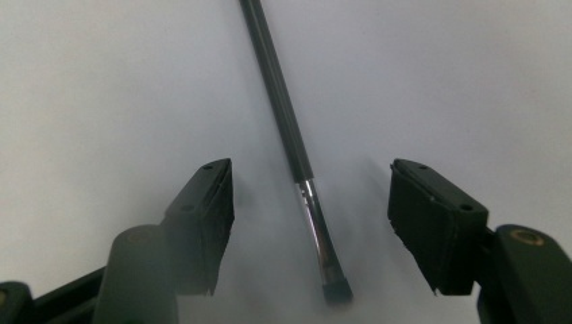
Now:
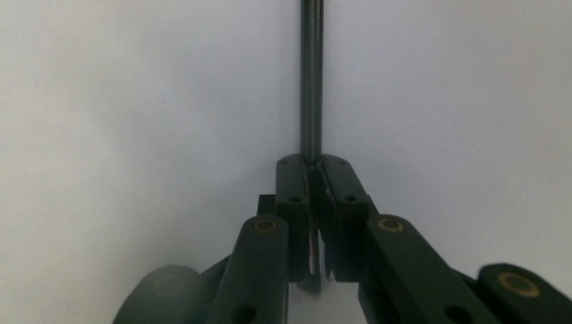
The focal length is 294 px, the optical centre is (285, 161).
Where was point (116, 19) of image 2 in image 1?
[49, 94]
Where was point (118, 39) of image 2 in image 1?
[50, 112]
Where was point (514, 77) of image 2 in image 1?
[411, 122]
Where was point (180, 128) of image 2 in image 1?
[110, 189]
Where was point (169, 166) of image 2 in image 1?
[100, 226]
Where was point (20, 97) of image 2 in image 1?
out of view
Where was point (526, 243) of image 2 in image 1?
hidden
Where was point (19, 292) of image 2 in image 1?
out of view
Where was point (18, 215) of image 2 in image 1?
out of view
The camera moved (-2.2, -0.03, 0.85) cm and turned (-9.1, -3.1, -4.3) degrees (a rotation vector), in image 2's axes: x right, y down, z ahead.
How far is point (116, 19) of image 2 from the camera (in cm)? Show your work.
Match in image 1: (49, 94)
Lens distortion: small
With the camera's turn undone = (49, 94) rotated by (9.1, 3.1, 4.3) degrees = (70, 29)
Disparity in x = 70 − 116 = -46 px
Pixels from centre = 70 − 285 = -215 px
Depth = (focal length × move right − pixels from centre × move ahead) ÷ disparity = (294 × (-2.2) − (-215) × 0.85) ÷ (-46) = (-646.8 − (-182.75)) ÷ (-46) = -464.05 ÷ (-46) = 10.1 cm
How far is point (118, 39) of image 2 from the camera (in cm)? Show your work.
Match in image 1: (50, 112)
Lens distortion: small
With the camera's turn undone = (50, 112) rotated by (9.1, 3.1, 4.3) degrees = (71, 48)
Disparity in x = 71 − 118 = -47 px
Pixels from centre = 71 − 285 = -214 px
Depth = (focal length × move right − pixels from centre × move ahead) ÷ disparity = (294 × (-2.2) − (-214) × 0.85) ÷ (-47) = (-646.8 − (-181.9)) ÷ (-47) = -464.9 ÷ (-47) = 9.9 cm
